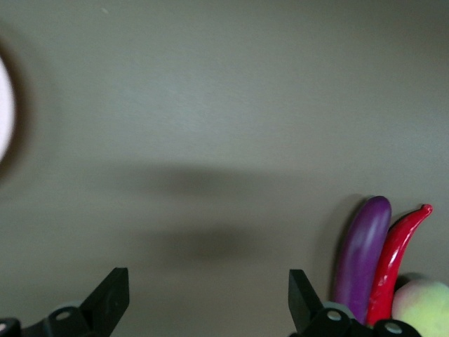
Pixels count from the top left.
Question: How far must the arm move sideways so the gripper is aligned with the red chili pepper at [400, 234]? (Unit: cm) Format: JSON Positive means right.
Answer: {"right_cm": 21.4}

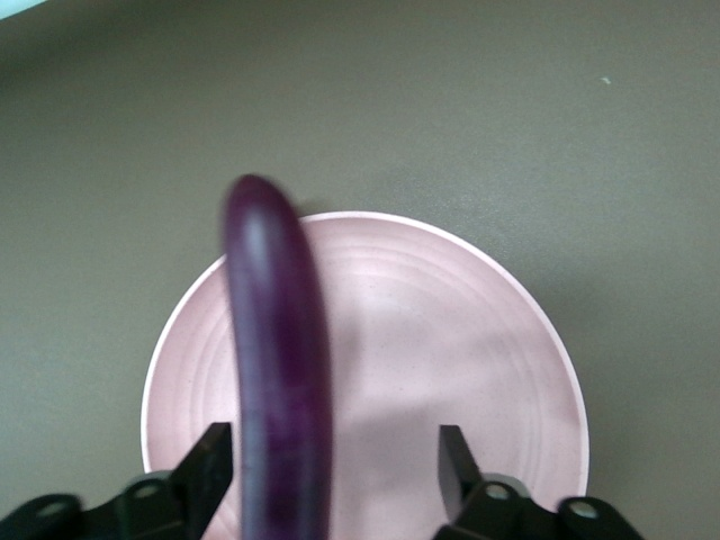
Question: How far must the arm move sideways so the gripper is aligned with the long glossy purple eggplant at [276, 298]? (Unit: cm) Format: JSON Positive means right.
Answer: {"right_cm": -2.4}

